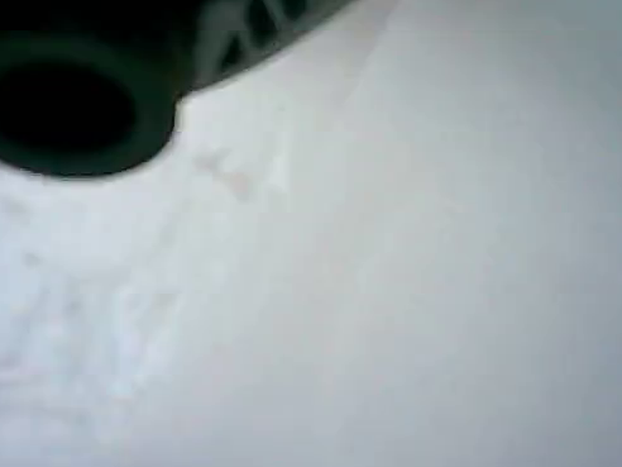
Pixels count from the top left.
Q1. is the spot at (x=405, y=55) closer than 30 centimetres to the camera
True or false?
A1. true

Q2. What's the camera's distance to the spot at (x=408, y=84), in centimeters?
A2. roughly 19.5 centimetres

Q3. How far does the spot at (x=138, y=262) lie from the point of view of this shot, in centimeters?
A3. roughly 21.2 centimetres

Q4. What distance is the spot at (x=53, y=206) from the camera at, in centimeters?
A4. roughly 20.5 centimetres

Q5. depth from camera for the spot at (x=551, y=103)
(Unit: centimeters)
A5. roughly 19.7 centimetres

Q6. What is the distance between the camera and the spot at (x=434, y=106), in centimeters?
A6. roughly 19.7 centimetres

Q7. I want to know how far the spot at (x=436, y=33) is from the camera. (Unit: centimeters)
A7. roughly 19.0 centimetres

